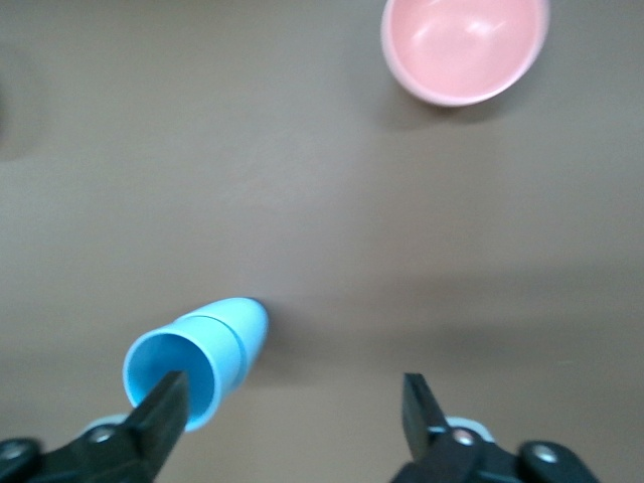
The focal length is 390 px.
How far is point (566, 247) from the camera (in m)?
0.394
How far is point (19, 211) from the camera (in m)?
0.466
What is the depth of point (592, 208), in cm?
38.7
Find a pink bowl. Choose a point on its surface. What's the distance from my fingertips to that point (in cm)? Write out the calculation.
Where the fingertips would meet: pixel (298, 384), depth ≈ 16.4 cm
Pink bowl: pixel (455, 52), depth ≈ 38.3 cm
Ahead = object depth − fingertip depth = 38.3 − 16.4 = 21.9 cm
Right of the fingertips ≈ 14.0 cm
Down from the fingertips ≈ -24.9 cm
Straight-line distance = √(ahead² + right² + down²) = √(21.9² + 14.0² + (-24.9)²) = 36.0 cm
